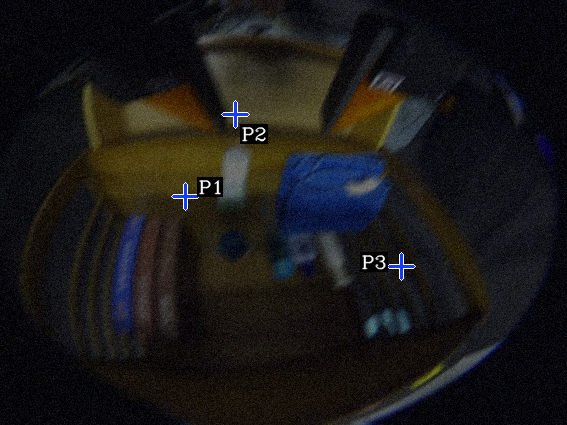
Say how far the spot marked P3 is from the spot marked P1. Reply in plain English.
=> They're about 445 millimetres apart.
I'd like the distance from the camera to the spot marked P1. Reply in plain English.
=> I'd say 310 millimetres.
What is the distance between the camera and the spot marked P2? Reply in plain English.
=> 302 millimetres, roughly.
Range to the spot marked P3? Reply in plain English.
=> Depth: 329 millimetres.
